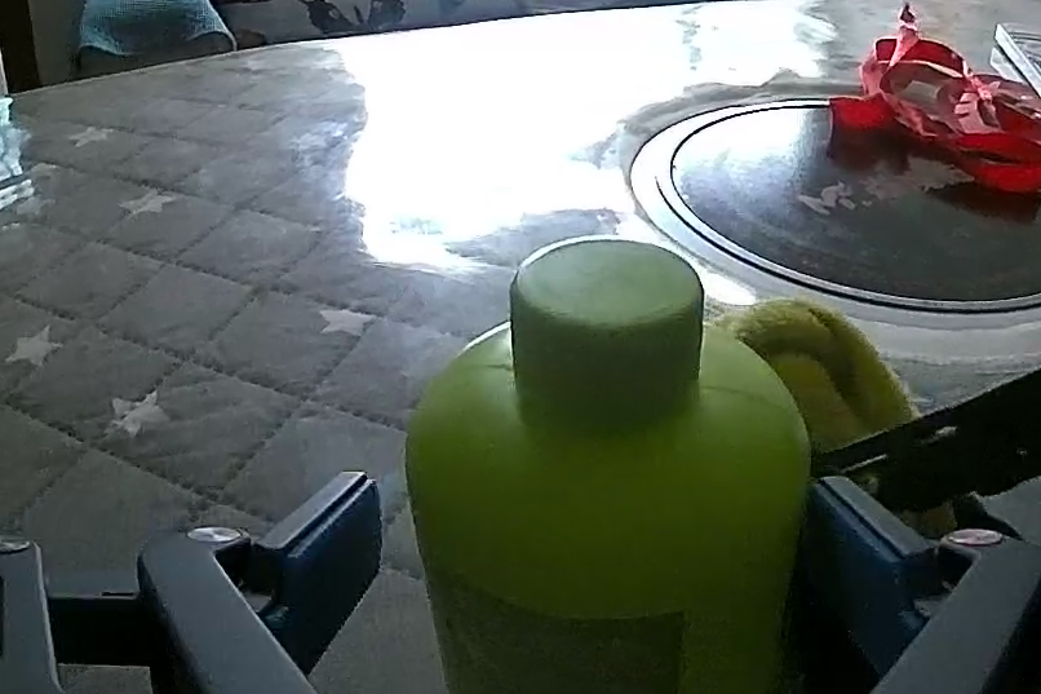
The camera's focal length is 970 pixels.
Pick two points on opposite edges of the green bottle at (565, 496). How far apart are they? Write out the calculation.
True size ~ 5.2 cm
Edges: (410, 496), (806, 496)
Size in the image = 806 - 410 = 396 px
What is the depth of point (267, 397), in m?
0.296
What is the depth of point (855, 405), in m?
0.212
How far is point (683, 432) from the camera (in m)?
0.118
